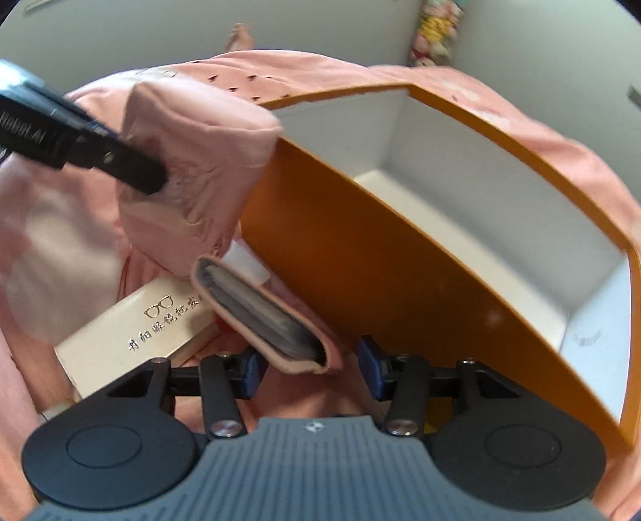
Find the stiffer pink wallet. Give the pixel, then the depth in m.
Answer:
[264,316], 0.120 m

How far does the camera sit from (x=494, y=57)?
1.275 metres

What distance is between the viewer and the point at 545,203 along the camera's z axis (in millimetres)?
222

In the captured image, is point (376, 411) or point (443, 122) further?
point (443, 122)

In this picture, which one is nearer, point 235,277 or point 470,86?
point 235,277

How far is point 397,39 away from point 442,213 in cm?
184.0

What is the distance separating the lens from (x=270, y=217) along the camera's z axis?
0.650 feet

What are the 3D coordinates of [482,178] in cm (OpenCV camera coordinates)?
(17.3, -9.5, 26.6)

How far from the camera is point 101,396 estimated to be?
0.058 metres

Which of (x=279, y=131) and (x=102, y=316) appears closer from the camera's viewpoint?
(x=279, y=131)

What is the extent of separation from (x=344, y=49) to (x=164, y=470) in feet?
6.002

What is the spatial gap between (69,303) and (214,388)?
16.0 cm

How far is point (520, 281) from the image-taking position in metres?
0.262

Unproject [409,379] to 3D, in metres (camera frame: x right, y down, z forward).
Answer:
(0.027, 0.032, 0.081)

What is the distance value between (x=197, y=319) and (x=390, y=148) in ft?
0.947

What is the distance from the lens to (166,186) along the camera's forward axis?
0.438 feet

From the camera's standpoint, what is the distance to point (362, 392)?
182mm

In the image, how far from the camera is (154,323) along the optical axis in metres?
0.159
